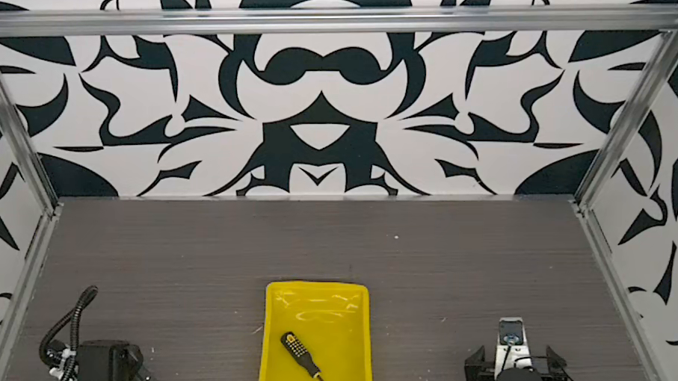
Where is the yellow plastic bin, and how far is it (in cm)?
(315, 368), 95.8 cm
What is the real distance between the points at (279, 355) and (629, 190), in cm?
77.0
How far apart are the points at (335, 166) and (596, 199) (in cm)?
58.4
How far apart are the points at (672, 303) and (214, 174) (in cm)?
91.7
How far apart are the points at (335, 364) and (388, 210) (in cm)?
43.8
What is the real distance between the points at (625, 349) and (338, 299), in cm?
51.8
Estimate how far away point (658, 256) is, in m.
1.00
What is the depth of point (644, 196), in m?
1.08
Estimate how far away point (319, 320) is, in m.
1.04
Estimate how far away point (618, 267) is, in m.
1.18
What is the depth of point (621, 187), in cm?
116.0
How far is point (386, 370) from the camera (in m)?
0.98
